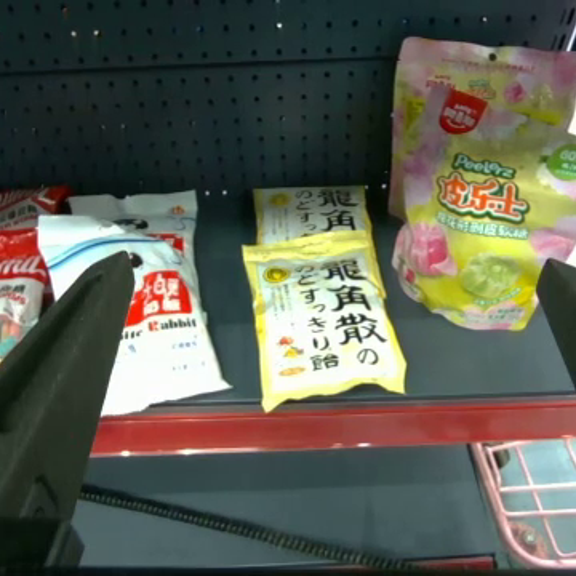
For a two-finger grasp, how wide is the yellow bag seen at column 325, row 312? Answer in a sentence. The estimated width of the yellow bag seen at column 325, row 312 is 11.3 cm.
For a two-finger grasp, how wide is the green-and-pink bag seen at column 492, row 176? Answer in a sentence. The estimated width of the green-and-pink bag seen at column 492, row 176 is 14.4 cm.
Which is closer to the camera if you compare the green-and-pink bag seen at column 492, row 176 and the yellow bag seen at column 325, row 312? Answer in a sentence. Of the green-and-pink bag seen at column 492, row 176 and the yellow bag seen at column 325, row 312, the one in front from the camera's view is the green-and-pink bag.
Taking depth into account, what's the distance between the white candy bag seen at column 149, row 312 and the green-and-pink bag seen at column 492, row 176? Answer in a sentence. Measured in 3D, the distance from the white candy bag seen at column 149, row 312 to the green-and-pink bag seen at column 492, row 176 is 29.2 cm.
